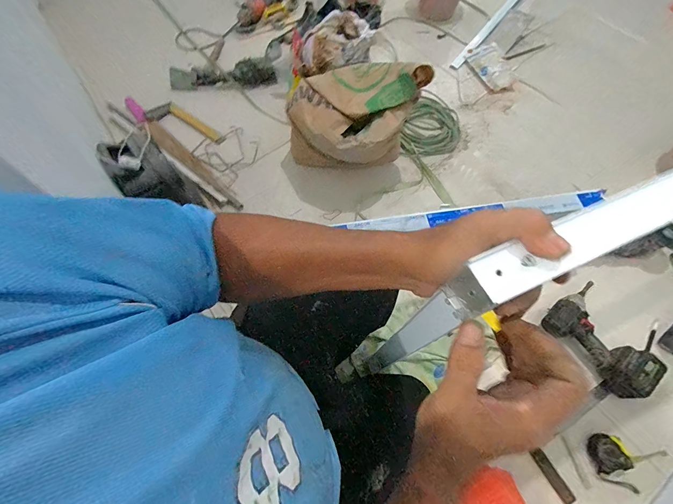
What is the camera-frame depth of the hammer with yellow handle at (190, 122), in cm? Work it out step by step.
Edge pixels: (145, 111), (224, 140)
Actual span parallel to the image plane ≈ 31.1 cm
Apparent span = √((224 - 145)² + (140 - 111)²) = 84 px
Focal length ≈ 320 px
Depth = focal length · actual span / apparent span = 320 · 31.1 / 84 = 118.5 cm
